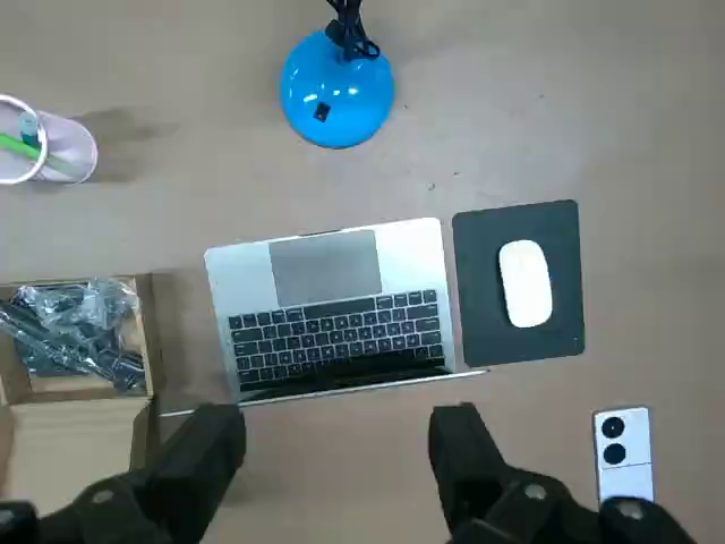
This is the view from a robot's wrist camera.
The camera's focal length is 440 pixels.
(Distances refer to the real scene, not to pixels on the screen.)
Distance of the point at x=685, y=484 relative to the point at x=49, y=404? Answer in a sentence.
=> The point at x=685, y=484 lies at a distance from the point at x=49, y=404 of about 871 mm.
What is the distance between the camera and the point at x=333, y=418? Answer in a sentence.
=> From the viewpoint of this photo, the point at x=333, y=418 is 600 mm away.
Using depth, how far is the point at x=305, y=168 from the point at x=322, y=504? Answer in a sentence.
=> Going straight from the point at x=305, y=168 to the point at x=322, y=504 covers 466 mm.
